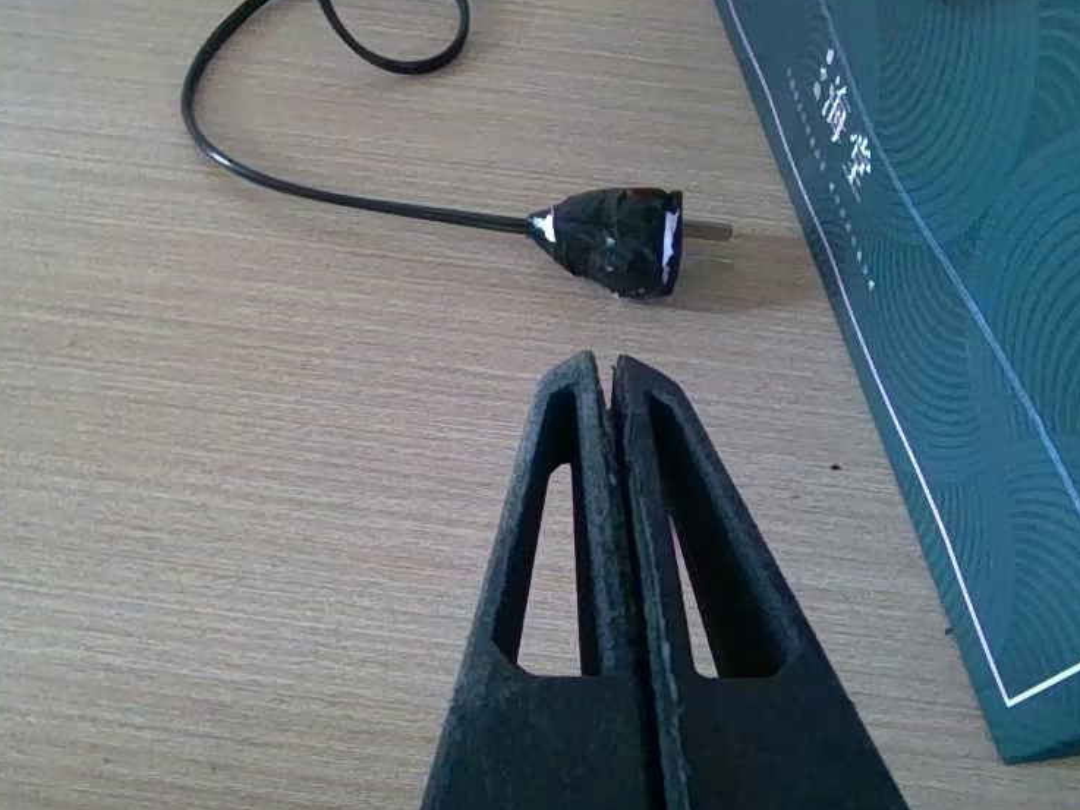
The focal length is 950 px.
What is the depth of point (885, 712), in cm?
22.9
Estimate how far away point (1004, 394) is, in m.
0.21
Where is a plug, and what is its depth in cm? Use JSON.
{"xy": [611, 235], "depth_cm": 26.9}
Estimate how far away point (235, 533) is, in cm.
24.2
